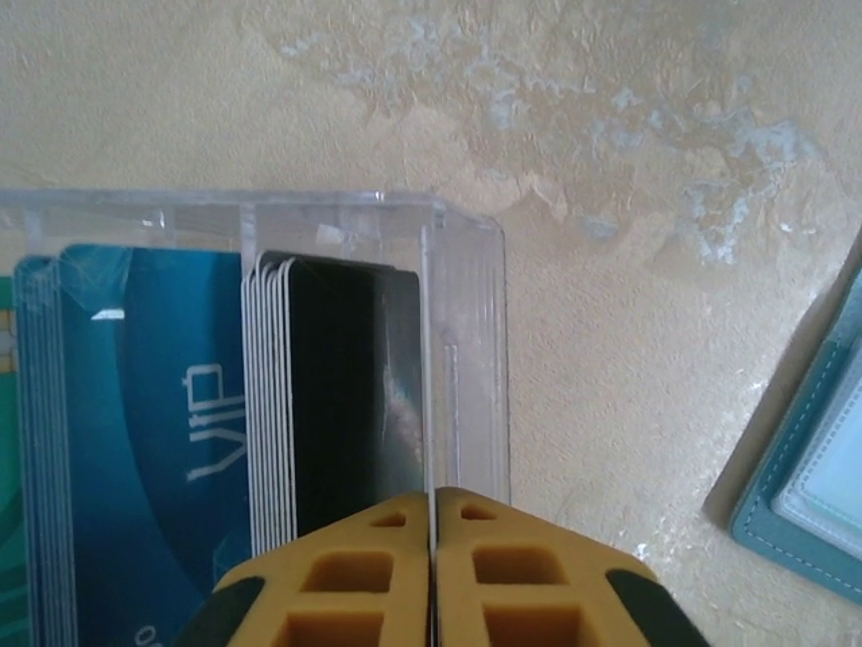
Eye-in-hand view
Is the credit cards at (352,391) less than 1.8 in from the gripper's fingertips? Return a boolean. True
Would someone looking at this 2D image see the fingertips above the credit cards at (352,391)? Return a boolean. False
